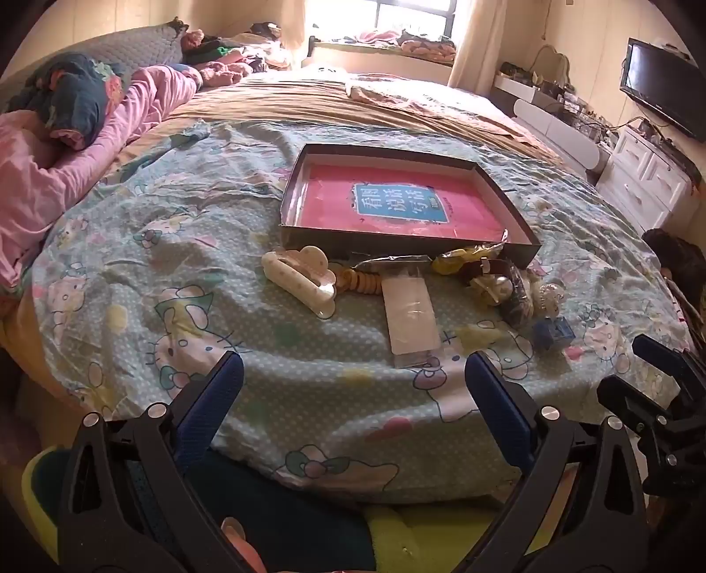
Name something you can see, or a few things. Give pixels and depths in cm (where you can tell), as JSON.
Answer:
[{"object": "cartoon-cat bedspread", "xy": [185, 247], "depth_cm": 25.0}, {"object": "shallow dark tray", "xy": [456, 202], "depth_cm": 37.9}, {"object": "clear flat packet", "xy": [411, 318]}, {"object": "brown strap", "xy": [492, 266], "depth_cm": 22.8}, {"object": "pink book", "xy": [397, 201], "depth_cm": 35.6}]

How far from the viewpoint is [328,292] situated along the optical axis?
21.5 centimetres

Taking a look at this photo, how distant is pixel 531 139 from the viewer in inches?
31.62

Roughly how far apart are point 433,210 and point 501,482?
33.8 cm

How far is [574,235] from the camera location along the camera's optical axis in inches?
14.79

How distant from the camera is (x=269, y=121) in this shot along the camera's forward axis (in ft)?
1.826

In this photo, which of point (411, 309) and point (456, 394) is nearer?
point (456, 394)

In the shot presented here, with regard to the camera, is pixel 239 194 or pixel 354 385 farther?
pixel 239 194

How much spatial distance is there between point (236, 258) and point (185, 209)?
0.164m

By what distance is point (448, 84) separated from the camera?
211.5 centimetres

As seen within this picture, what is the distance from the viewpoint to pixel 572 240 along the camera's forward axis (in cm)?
36.1

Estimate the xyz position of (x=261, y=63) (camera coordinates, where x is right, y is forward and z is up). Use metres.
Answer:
(-0.719, 1.543, 1.725)

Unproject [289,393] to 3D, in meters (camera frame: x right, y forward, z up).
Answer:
(-0.045, 0.180, -0.080)

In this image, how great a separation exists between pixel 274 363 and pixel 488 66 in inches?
124.08

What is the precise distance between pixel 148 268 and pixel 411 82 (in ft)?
5.413

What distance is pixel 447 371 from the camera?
191 millimetres

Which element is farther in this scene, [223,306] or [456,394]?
[223,306]

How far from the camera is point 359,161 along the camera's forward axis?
1.372 ft
